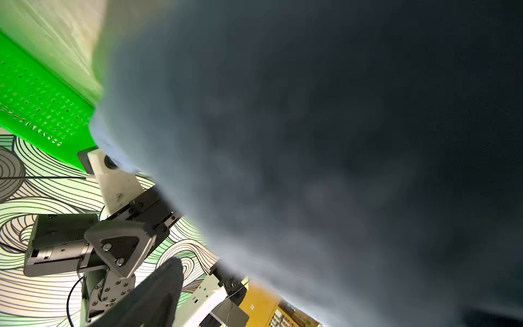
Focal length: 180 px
Input: Describe the move, relative to the hand, that would put the fingertips at the green basket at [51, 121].
Output: left: 36.7 centimeters, up: 0.5 centimeters, forward: 24.1 centimeters
